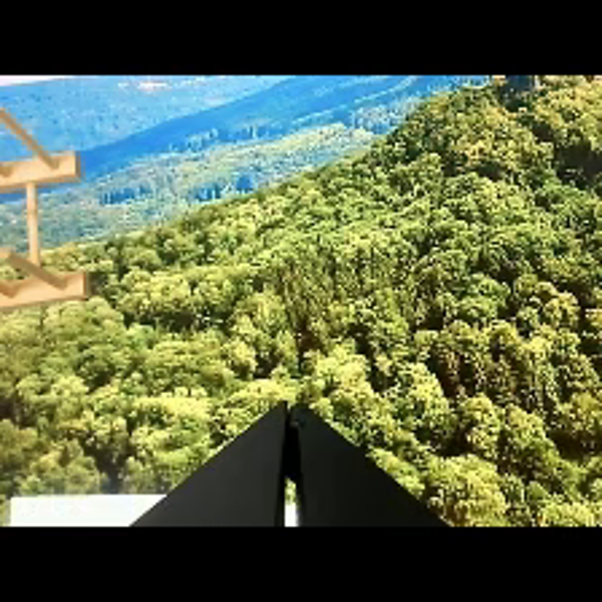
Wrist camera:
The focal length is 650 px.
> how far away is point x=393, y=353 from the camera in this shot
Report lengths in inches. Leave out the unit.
19.5
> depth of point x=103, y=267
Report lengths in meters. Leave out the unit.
0.535
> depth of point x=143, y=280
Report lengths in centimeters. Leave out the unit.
52.9
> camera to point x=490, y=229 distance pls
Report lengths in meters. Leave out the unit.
0.512
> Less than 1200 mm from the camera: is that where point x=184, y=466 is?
Yes.
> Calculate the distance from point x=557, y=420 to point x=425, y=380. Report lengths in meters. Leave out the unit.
0.098
